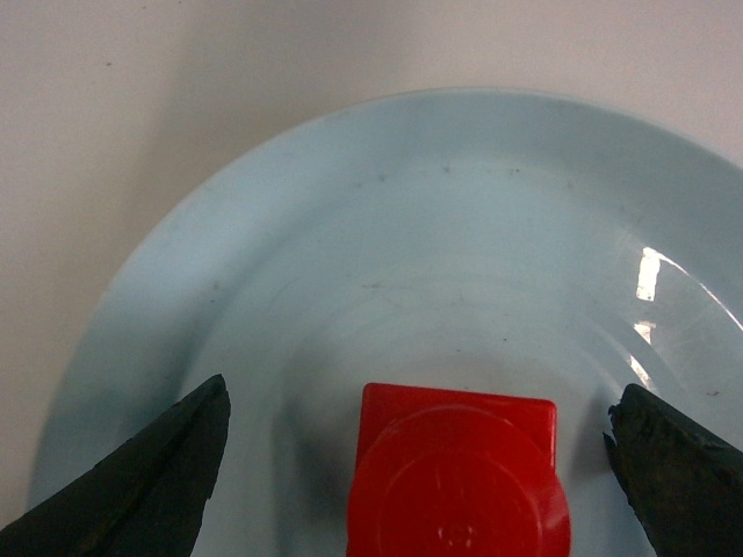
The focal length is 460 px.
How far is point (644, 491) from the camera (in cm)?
8.7
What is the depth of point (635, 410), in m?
0.091
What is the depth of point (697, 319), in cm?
10.7
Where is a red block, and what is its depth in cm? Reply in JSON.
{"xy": [459, 476], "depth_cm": 6.9}
